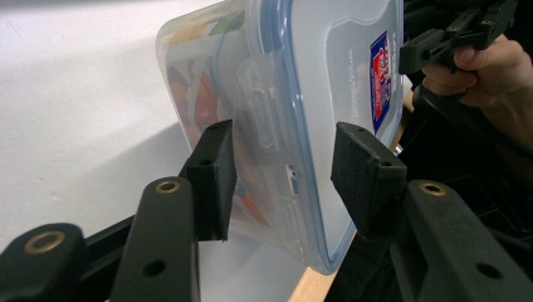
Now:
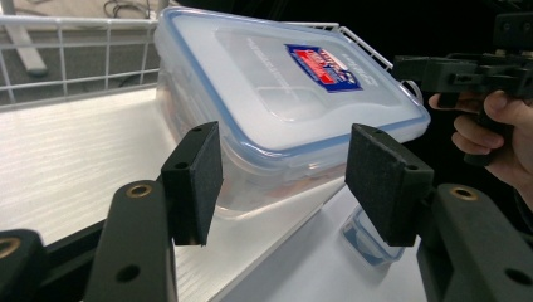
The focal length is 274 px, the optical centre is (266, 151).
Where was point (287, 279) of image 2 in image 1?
out of view
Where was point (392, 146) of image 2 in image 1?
on the gripper
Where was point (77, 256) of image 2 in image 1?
on the gripper
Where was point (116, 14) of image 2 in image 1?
out of view
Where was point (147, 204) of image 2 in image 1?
on the gripper
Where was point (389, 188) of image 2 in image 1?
on the gripper
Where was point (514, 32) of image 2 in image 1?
out of view
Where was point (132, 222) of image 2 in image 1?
on the gripper
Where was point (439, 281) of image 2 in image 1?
on the gripper
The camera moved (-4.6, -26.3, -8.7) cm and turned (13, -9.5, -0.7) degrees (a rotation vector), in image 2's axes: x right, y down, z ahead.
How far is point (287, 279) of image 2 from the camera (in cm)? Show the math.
In image 1: out of view, so can't triangulate
Estimated depth ≈ 37.4 cm
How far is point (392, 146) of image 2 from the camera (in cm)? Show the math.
In image 1: it moves with the camera, so can't triangulate
Estimated depth ≈ 9.2 cm
